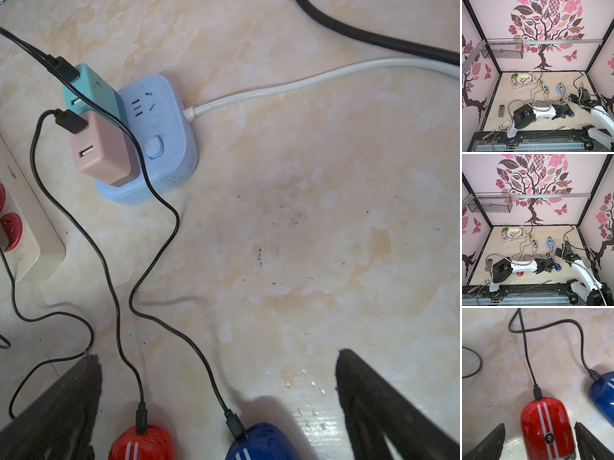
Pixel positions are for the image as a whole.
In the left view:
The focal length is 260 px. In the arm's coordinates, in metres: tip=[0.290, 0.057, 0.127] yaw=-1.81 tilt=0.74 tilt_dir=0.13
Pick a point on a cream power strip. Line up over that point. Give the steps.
Cream power strip: pixel (19, 207)
Spot straight below the gripper: (267, 323)
Offset right in the image ~ -0.248 m
Offset up in the image ~ 0.098 m
Image right, in the arm's axes = (cos(yaw), sin(yaw)) = (cos(-1.81), sin(-1.81)) = (-0.237, -0.972)
Image up, in the arm's axes = (-sin(yaw), cos(yaw)) = (0.972, -0.237)
Move = offset right * image right + offset up * image up = -0.248 * (-0.237, -0.972) + 0.098 * (0.972, -0.237) = (0.154, 0.218) m
New position = tip + move = (0.290, 0.057) + (0.154, 0.218) = (0.444, 0.275) m
Distance to move = sqrt(0.154**2 + 0.218**2) = 0.267 m
Lined up already (within 0.02 m)? 0.267 >= 0.02, so no
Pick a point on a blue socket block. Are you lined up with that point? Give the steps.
Blue socket block: pixel (174, 130)
Spot straight below the gripper: (267, 323)
Offset right in the image ~ -0.068 m
Offset up in the image ~ 0.148 m
Image right, in the arm's axes = (cos(yaw), sin(yaw)) = (cos(-1.81), sin(-1.81)) = (-0.237, -0.972)
Image up, in the arm's axes = (-sin(yaw), cos(yaw)) = (0.972, -0.237)
Move = offset right * image right + offset up * image up = -0.068 * (-0.237, -0.972) + 0.148 * (0.972, -0.237) = (0.160, 0.031) m
New position = tip + move = (0.290, 0.057) + (0.160, 0.031) = (0.450, 0.088) m
Distance to move = sqrt(0.160**2 + 0.031**2) = 0.163 m
Lined up (within 0.02 m)? 0.163 >= 0.02, so no
